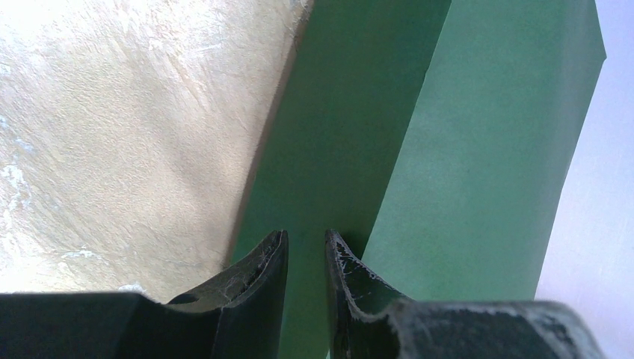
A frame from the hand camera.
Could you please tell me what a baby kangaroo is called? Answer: A baby kangaroo is called a joey.
Where along the depth axis is the spot located at (448, 149), counting from the camera, in cm? Format: JSON Answer: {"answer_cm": 14.0}
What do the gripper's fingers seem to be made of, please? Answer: They seem to be made of plastic or rubber.
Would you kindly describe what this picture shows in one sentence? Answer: Two dark gripper fingers are in front of a smooth green object with flat faces, with a mottled beige surface on the left and a plain pale lavender area on the right.
pixel (434, 271) or pixel (208, 155) nearer to camera
Format: JSON Answer: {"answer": "pixel (434, 271)"}
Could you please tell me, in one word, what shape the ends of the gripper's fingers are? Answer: Pointed
What is the distance between the camera and pixel (174, 224), in cm? Format: JSON Answer: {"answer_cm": 17.4}
